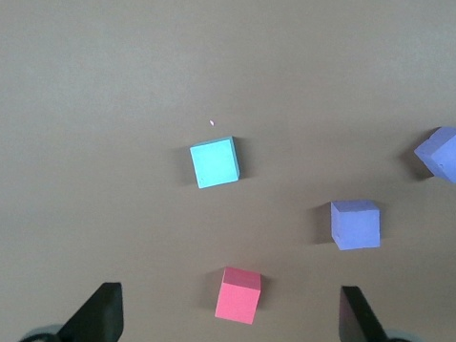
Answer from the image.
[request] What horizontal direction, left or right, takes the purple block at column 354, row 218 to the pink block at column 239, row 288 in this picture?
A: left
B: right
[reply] A
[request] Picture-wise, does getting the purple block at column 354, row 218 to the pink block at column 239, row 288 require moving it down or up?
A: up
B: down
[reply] B
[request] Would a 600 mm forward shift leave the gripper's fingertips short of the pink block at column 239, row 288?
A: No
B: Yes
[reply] A
